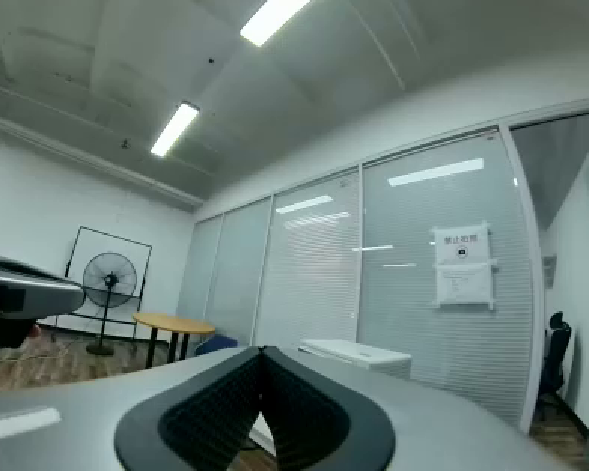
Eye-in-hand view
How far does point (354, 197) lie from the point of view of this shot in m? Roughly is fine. About 1.8 metres.
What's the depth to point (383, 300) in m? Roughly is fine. About 1.4 metres.
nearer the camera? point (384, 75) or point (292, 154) Point (384, 75).
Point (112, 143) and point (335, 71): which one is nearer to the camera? Point (335, 71).
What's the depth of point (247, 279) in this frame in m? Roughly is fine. About 2.4 metres.
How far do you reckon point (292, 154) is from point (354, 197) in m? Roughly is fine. About 1.1 metres.
